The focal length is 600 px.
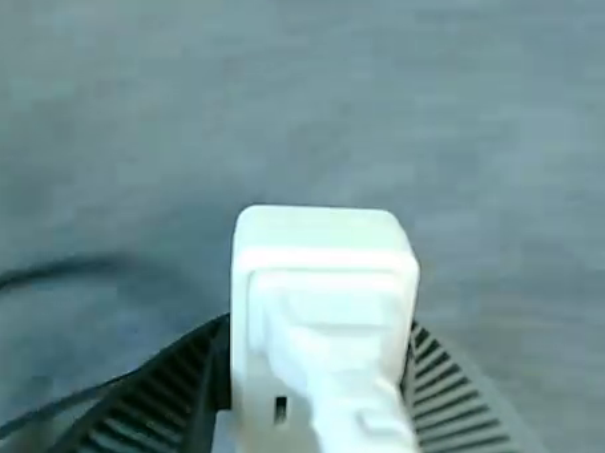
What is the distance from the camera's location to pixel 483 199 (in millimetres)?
159

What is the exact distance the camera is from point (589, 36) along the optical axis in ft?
0.47

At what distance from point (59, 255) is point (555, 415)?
0.541 feet

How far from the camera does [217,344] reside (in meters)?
0.12

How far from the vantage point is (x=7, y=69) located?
200 mm

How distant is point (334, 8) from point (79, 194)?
0.339 feet

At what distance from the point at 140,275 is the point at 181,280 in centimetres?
1.6

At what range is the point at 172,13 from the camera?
17.9 centimetres

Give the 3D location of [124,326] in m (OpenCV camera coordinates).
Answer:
(-0.062, 0.035, 0.207)

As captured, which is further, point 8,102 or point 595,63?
point 8,102

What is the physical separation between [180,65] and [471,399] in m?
0.13

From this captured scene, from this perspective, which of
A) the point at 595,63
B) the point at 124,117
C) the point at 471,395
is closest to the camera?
the point at 471,395

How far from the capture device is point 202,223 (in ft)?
0.62

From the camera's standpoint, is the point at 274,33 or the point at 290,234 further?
the point at 274,33

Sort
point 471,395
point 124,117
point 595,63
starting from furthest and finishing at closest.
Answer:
point 124,117 → point 595,63 → point 471,395

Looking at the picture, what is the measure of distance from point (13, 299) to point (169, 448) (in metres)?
0.15

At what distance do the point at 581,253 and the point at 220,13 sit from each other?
118mm

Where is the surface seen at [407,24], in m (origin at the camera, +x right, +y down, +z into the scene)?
(0.027, -0.052, 0.158)

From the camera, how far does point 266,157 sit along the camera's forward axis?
0.585 feet

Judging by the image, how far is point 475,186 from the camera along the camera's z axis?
159 mm

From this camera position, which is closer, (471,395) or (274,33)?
(471,395)

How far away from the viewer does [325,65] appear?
16.7 centimetres

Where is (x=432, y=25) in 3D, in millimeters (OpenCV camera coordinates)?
(33, -51, 156)
